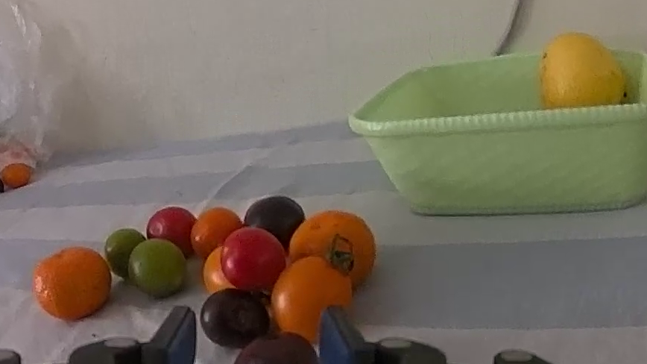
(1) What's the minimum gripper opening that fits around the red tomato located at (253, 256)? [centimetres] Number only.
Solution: 2.5
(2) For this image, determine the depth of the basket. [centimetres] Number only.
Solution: 23.5
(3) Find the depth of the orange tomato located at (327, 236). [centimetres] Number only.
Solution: 22.7
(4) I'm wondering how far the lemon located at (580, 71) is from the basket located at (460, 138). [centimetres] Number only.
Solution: 11.8
